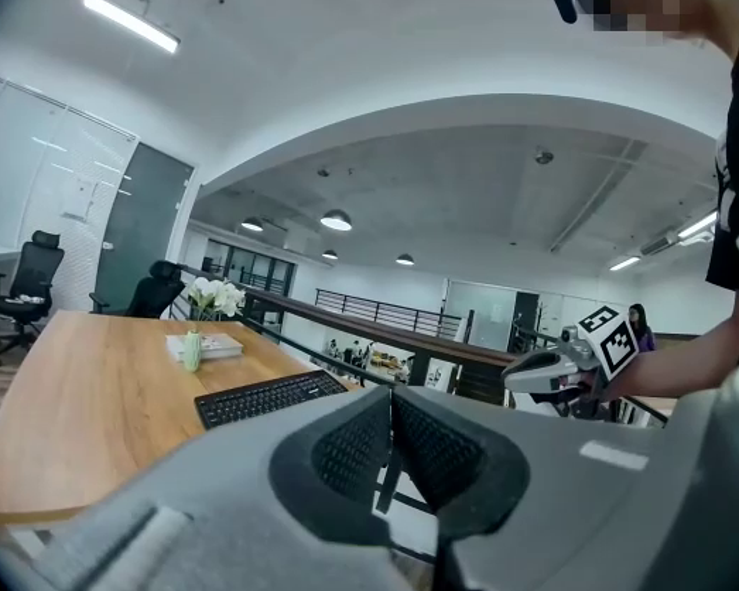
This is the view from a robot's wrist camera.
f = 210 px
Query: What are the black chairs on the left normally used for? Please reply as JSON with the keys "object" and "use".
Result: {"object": "office chair", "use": "sitting at a desk"}
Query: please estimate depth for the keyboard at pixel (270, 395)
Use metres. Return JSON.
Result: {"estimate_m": 0.55}
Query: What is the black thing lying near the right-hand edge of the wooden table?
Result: It is a black computer keyboard.
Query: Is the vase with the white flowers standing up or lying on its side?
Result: Standing upright
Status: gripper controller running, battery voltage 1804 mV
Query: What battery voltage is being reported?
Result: 1804 mV
